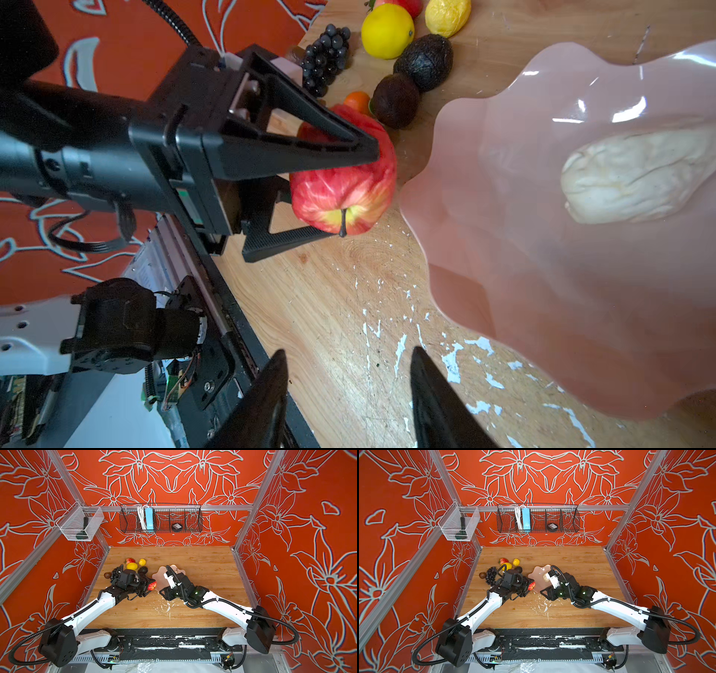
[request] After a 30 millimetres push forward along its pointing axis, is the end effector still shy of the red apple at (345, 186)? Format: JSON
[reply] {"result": true}
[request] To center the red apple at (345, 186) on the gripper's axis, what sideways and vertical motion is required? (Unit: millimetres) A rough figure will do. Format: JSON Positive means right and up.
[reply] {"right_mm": 0, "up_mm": 40}
